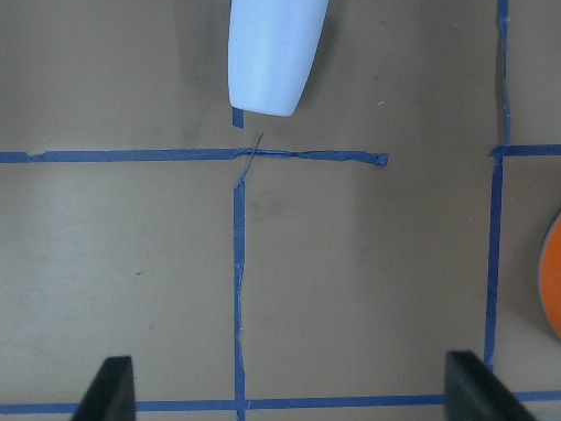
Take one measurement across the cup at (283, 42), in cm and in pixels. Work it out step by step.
Actual span ≈ 6.9 cm
Endpoints: (230, 32), (315, 49)
Span in pixels = √((315 - 230)² + (49 - 32)²) = 87 px
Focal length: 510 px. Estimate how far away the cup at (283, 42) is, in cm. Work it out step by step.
Distance = focal length · actual span / span in pixels = 510 · 6.9 / 87 = 40.4 cm
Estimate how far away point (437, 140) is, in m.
0.464
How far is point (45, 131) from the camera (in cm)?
45.6
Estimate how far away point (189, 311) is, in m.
0.472
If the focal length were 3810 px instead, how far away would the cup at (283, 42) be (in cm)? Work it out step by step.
Distance = focal length · actual span / span in pixels = 3810 · 6.9 / 87 = 302.2 cm
